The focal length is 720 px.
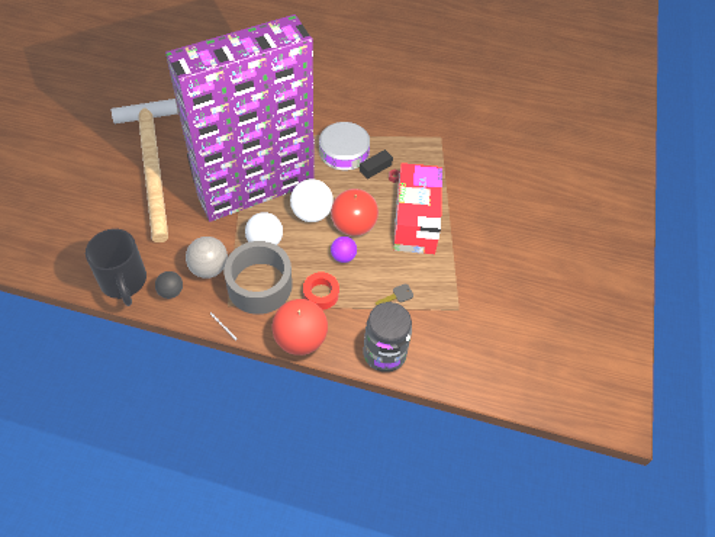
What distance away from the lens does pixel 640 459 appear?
3.198 feet

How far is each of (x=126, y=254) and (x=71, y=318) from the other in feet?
2.851

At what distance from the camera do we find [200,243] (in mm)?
1039

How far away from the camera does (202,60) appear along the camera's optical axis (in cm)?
88.9

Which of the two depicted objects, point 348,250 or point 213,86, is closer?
point 213,86

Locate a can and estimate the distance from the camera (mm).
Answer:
(344, 145), 1179 mm

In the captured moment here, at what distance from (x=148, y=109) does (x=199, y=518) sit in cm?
89.9

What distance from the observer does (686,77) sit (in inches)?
94.75

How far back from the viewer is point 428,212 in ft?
3.510

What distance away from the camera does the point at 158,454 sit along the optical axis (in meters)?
1.672

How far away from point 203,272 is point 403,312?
0.301 metres

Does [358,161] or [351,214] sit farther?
[358,161]

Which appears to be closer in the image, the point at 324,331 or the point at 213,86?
the point at 213,86

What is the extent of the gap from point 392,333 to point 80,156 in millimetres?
634

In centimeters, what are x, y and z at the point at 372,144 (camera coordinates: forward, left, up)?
(123.0, -2.5, 21.3)

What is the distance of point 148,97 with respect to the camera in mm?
1270

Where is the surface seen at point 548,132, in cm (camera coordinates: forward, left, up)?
(126.2, -33.7, 23.9)

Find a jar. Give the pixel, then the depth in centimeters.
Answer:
[387, 337], 93.0 centimeters

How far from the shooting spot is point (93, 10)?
1.391m
